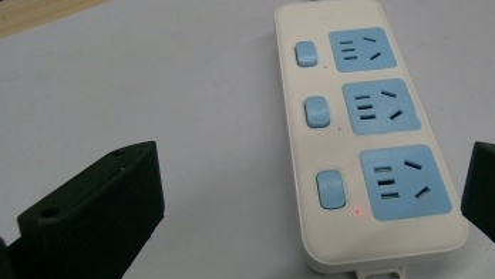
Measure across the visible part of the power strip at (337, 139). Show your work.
Actual size ≈ 7.1 cm
Opposite edges: (291, 157), (422, 108)
Apparent size = √((422 - 291)² + (157 - 108)²) = 140 px
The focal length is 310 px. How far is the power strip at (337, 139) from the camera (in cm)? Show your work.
Depth = focal length × actual size / apparent size = 310 × 7.1 / 140 = 15.7 cm
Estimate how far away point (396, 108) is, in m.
0.158
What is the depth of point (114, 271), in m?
0.070
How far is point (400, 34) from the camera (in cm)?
22.5
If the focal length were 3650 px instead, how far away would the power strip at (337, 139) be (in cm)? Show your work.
Depth = focal length × actual size / apparent size = 3650 × 7.1 / 140 = 185.1 cm
